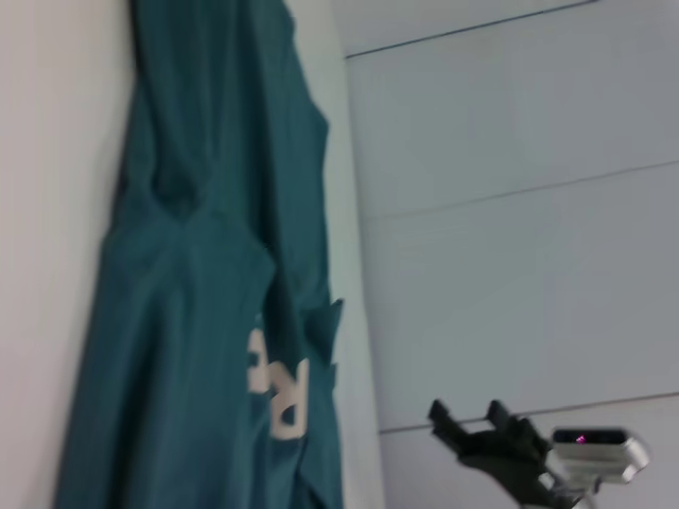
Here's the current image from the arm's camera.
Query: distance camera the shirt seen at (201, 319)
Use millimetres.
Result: 310
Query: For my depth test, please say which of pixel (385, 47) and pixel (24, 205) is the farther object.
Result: pixel (385, 47)
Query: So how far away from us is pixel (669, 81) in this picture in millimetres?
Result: 1156
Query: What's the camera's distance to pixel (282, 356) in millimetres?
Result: 434
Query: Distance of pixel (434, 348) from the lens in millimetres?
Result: 1041
